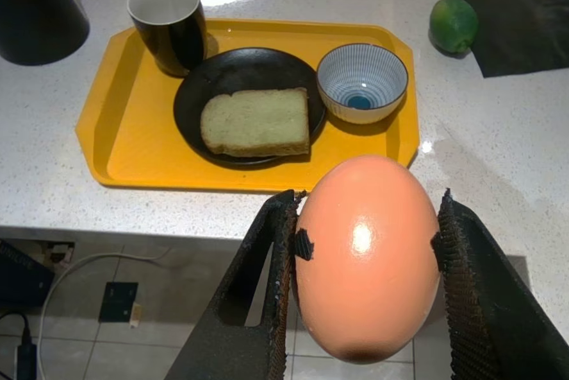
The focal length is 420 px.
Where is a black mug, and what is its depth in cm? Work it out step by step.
Position in the image: (169, 29)
Opposite edges: (141, 37), (207, 37)
Size in pixels = 207 - 141 = 66 px
Actual size: about 8.2 cm
Depth = focal length * actual size / size in pixels = 420 * 8.2 / 66 = 52.2 cm
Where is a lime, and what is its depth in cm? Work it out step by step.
Position in the image: (453, 23)
Opposite edges: (429, 26), (478, 26)
Size in pixels = 478 - 429 = 49 px
Actual size: about 6.8 cm
Depth = focal length * actual size / size in pixels = 420 * 6.8 / 49 = 58.3 cm
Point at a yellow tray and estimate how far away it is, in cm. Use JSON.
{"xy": [108, 144], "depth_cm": 53.2}
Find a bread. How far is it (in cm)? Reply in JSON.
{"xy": [255, 122], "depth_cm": 52.2}
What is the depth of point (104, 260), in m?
1.359
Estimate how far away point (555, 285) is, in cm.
47.2
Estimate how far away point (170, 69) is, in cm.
57.5
